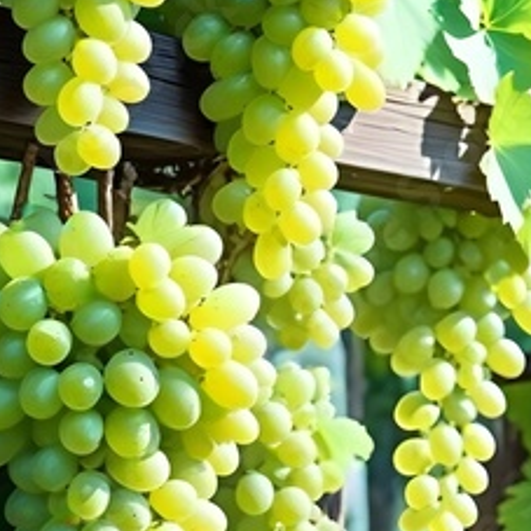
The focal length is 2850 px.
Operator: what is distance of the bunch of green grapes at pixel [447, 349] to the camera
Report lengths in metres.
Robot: Around 1.48 metres
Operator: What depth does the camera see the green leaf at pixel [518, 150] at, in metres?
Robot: Around 1.42 metres
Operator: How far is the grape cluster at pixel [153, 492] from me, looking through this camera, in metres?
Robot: Around 1.24 metres
